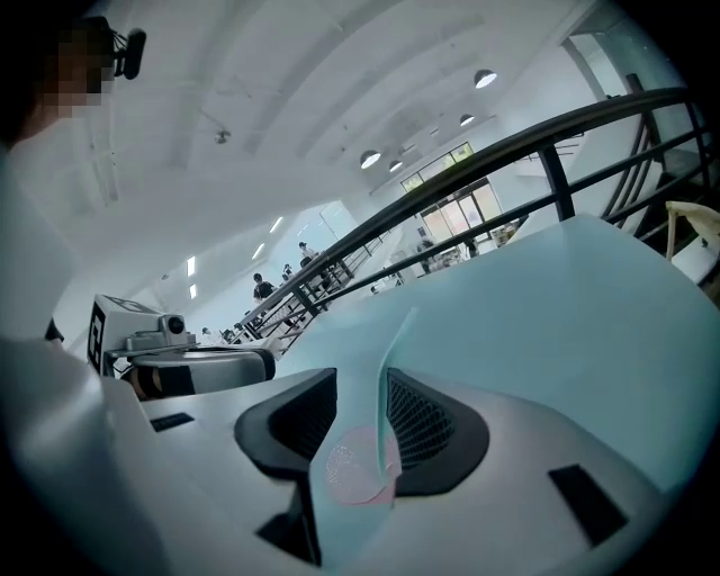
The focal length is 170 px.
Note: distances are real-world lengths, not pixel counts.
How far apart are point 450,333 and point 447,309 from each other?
0.08 meters

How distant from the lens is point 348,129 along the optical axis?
3.40m

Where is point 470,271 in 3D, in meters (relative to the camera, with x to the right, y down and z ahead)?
(0.335, -0.047, 0.448)

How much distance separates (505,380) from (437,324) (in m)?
0.20

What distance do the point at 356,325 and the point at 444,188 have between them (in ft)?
1.90

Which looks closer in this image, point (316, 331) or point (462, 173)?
point (462, 173)

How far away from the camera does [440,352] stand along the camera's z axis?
11.81 inches

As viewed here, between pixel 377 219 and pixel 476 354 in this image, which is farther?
pixel 377 219

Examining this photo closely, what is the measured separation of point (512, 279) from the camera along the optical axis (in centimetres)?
31.4

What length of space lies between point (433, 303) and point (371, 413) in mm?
317

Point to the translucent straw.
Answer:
(380,405)

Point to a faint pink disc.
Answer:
(357, 471)

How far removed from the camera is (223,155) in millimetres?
2098

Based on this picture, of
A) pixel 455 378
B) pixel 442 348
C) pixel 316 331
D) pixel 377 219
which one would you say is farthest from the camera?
pixel 316 331

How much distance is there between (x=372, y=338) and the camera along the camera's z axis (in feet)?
1.60

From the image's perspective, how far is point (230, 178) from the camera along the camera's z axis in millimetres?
2412

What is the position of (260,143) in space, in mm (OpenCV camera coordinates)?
(-1915, -2839, 2459)

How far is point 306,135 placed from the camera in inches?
116.57

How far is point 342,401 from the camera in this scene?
0.34m
